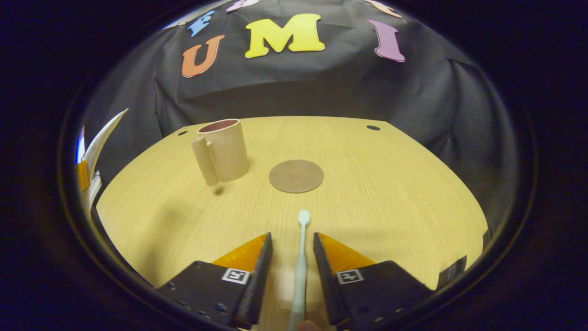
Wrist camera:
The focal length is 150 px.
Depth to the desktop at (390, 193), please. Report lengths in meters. 0.193 m.
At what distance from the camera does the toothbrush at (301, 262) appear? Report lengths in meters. 0.114 m.
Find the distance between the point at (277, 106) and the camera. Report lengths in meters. 0.599 m.
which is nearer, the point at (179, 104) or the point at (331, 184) The point at (331, 184).
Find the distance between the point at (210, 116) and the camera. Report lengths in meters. 0.662 m.
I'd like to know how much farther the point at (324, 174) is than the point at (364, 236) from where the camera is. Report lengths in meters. 0.110 m.
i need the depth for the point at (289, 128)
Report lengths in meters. 0.470 m.
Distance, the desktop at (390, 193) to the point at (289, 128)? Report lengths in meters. 0.380 m.
